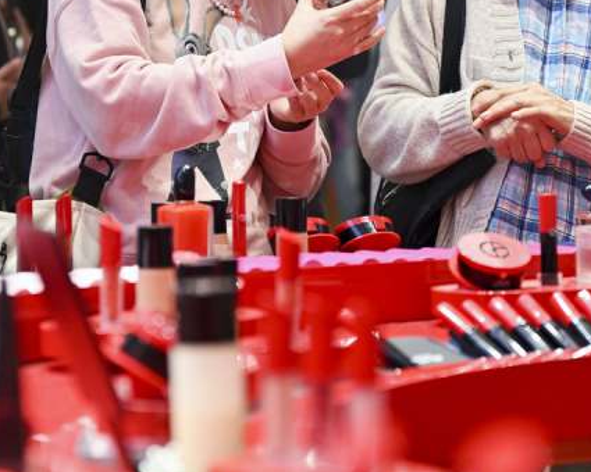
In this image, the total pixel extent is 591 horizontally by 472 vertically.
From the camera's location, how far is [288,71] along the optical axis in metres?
5.25

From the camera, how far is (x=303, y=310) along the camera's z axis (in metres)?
4.31

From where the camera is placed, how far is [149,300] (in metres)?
3.97

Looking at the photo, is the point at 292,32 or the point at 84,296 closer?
the point at 84,296

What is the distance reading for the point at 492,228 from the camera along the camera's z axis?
6.00 m

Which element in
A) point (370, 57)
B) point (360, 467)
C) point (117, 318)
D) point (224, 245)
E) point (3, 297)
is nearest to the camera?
point (360, 467)

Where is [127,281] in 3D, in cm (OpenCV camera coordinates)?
(-23, 6, 450)

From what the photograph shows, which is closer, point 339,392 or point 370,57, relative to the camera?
point 339,392

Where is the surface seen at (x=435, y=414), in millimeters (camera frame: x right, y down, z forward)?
(175, 223, 4131)

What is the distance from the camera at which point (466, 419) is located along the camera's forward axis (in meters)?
4.22

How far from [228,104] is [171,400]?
7.29ft

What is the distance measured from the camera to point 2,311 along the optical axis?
2760 millimetres

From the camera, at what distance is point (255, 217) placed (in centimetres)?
563

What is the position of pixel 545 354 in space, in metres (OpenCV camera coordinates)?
(0.34, 0.16, 4.48)

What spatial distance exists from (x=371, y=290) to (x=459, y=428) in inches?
31.7

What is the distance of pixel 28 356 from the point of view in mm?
4199

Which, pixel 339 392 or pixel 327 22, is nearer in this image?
pixel 339 392

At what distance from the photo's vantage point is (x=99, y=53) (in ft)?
17.1

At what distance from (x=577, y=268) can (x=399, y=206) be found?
3.73 feet

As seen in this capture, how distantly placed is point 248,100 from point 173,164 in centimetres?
34

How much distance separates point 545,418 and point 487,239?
69 cm

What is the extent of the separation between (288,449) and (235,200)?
2.76 m

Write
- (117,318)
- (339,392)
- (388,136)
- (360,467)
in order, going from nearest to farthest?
(360,467) → (339,392) → (117,318) → (388,136)
